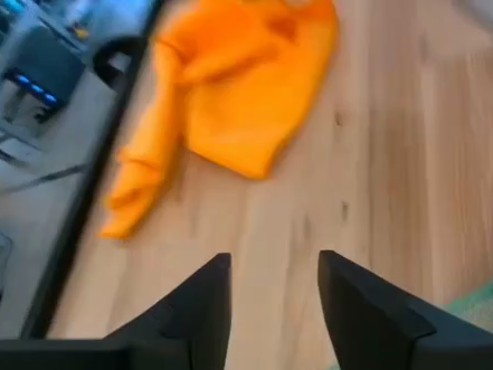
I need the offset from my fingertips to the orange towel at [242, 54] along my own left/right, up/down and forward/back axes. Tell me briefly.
Roughly 0.3 in left, 2.9 in up and 10.5 in forward.
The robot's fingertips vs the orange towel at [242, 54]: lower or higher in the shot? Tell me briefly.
In the shot, the robot's fingertips appear lower than the orange towel at [242, 54].
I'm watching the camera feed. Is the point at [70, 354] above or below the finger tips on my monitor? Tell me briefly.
The point at [70, 354] appears below the finger tips in the picture.
